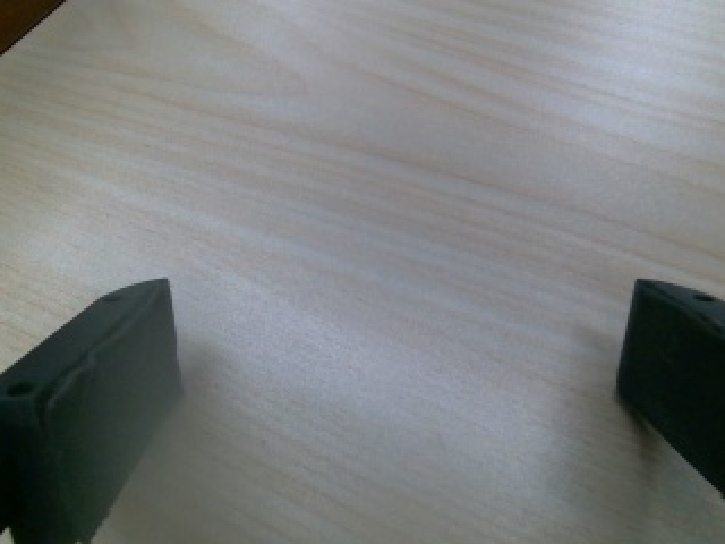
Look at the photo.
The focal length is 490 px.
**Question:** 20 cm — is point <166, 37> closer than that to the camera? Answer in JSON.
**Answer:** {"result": true}

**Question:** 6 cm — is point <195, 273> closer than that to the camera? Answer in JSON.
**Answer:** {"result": false}

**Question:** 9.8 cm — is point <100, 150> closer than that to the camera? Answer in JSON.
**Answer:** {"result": false}

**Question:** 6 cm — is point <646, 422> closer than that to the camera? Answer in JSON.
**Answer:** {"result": false}

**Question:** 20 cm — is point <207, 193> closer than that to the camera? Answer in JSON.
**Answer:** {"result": true}

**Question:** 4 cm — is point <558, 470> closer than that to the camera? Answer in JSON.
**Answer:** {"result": false}

